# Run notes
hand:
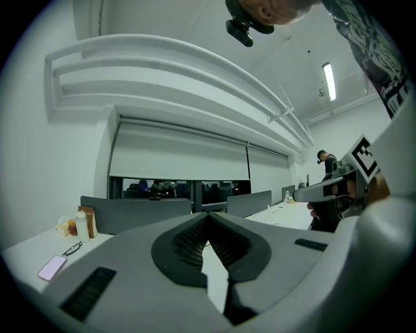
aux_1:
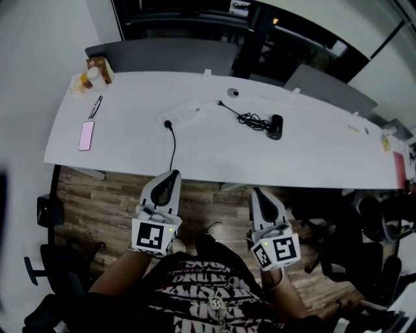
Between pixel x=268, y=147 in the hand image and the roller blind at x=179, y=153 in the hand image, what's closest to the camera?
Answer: the roller blind at x=179, y=153 in the hand image
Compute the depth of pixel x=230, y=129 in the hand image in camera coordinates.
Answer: ~1173 millimetres
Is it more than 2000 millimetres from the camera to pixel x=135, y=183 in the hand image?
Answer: no
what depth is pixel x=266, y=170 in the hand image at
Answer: ~1676 millimetres
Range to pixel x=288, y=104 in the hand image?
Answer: ~1998 millimetres
